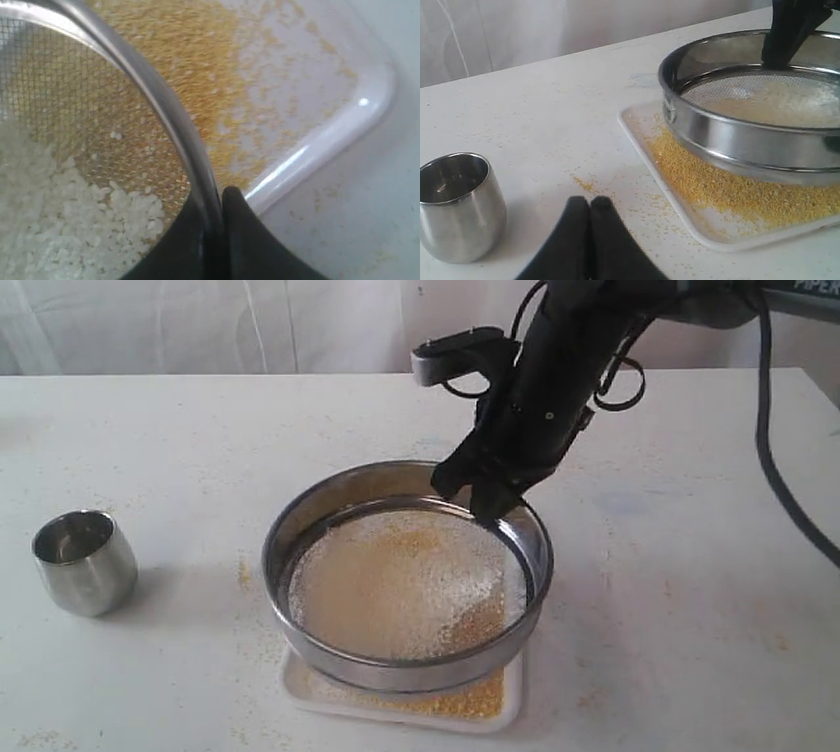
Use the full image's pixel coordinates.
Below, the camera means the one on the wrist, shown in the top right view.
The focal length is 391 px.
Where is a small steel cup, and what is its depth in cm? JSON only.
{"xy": [456, 207], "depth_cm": 30.7}
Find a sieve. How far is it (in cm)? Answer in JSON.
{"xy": [753, 142], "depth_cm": 29.1}
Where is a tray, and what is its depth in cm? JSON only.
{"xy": [649, 158], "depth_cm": 44.1}
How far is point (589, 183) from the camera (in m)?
0.418
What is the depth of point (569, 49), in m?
0.820
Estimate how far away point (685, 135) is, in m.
0.343
